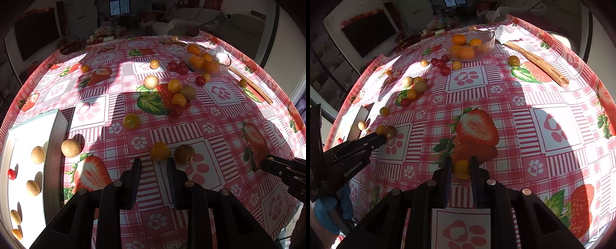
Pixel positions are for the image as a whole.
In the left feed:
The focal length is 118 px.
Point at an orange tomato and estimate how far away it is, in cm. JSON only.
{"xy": [160, 151], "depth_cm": 11.9}
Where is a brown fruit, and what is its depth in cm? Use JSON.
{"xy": [184, 154], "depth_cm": 11.6}
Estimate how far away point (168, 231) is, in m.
0.086
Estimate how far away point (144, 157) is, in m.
0.132
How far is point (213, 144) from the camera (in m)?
0.140
